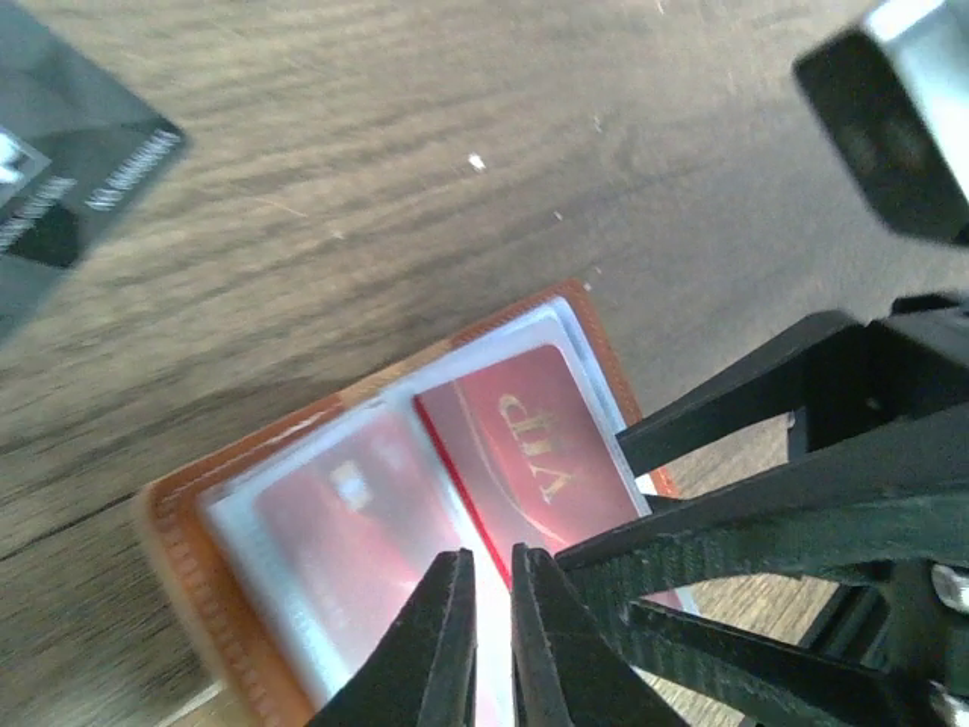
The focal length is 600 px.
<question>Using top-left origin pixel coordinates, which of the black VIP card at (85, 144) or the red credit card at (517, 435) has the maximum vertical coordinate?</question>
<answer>the red credit card</answer>
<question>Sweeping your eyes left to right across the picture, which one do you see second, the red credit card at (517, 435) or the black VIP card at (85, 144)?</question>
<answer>the red credit card</answer>
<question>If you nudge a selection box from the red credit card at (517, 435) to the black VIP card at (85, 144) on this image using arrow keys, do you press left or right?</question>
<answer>left</answer>
